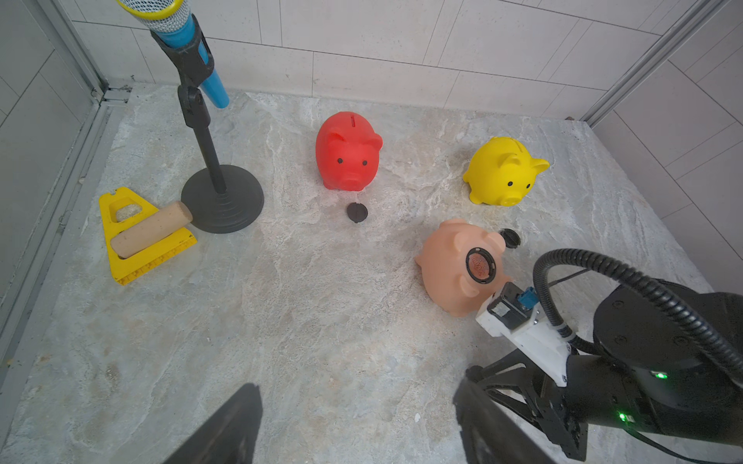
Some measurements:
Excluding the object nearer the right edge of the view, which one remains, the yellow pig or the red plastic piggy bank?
The red plastic piggy bank
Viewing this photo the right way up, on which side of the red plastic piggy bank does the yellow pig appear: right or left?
Right
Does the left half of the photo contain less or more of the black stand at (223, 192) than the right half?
More
